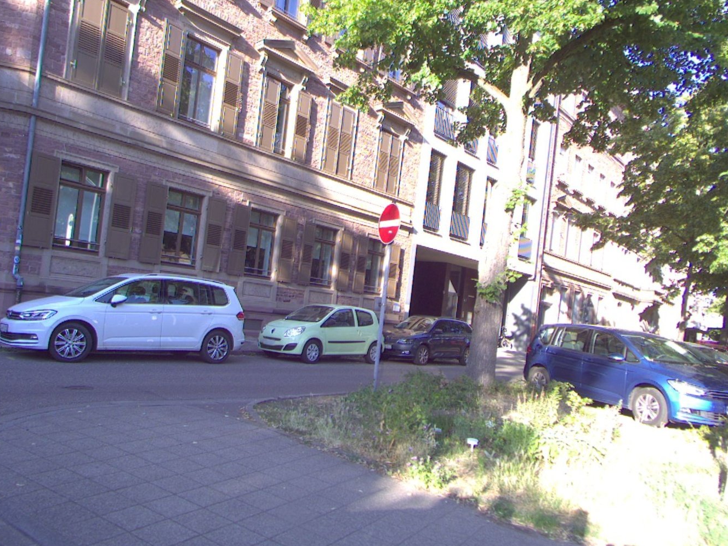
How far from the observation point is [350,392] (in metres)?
8.61

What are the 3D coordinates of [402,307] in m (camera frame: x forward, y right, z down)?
(21.68, 1.49, 1.33)

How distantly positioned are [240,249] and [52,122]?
5.73 metres

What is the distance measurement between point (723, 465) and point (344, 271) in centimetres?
1376

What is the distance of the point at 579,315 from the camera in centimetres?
3541

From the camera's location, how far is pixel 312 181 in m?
17.9

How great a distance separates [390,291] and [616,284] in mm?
26094

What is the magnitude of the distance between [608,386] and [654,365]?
0.93m

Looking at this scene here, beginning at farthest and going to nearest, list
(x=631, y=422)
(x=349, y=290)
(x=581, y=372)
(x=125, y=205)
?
1. (x=349, y=290)
2. (x=125, y=205)
3. (x=581, y=372)
4. (x=631, y=422)

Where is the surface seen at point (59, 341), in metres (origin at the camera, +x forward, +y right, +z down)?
(8.81, -5.12, 1.10)

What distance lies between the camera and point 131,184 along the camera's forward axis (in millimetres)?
13292

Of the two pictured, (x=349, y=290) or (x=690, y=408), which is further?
(x=349, y=290)

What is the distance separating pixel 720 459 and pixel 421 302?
73.6 feet

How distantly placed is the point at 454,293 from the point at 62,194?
948 inches

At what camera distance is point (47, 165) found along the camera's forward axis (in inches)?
468

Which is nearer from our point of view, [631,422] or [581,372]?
[631,422]

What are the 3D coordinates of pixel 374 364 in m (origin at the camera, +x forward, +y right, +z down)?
(14.72, 0.27, 2.42)

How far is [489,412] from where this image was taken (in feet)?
23.2

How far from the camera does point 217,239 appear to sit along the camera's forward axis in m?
15.2

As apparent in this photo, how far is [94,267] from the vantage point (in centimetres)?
1281

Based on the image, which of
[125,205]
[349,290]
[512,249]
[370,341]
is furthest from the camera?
[349,290]

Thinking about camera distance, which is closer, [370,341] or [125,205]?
[125,205]

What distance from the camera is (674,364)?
9735 mm
